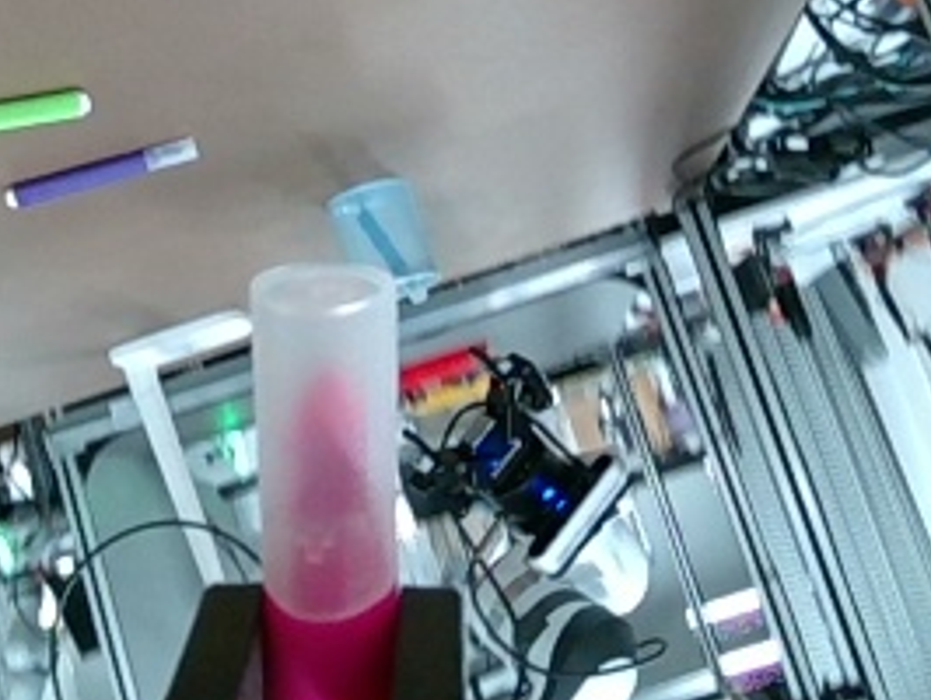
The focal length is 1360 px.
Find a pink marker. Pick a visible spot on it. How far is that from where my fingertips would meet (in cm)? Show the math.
Where the fingertips would meet: pixel (328, 664), depth ≈ 16.4 cm
Pink marker: pixel (320, 313), depth ≈ 13.2 cm
Forward = object depth - fingertip depth = 13.2 - 16.4 = -3.2 cm
Right of the fingertips ≈ 0.1 cm
Down from the fingertips ≈ -4.7 cm
Straight-line distance = √(forward² + right² + down²) = √((-3.2)² + 0.1² + (-4.7)²) = 5.7 cm
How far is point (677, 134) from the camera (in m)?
1.472
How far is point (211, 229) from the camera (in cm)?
122.4
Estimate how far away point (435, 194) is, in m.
1.385
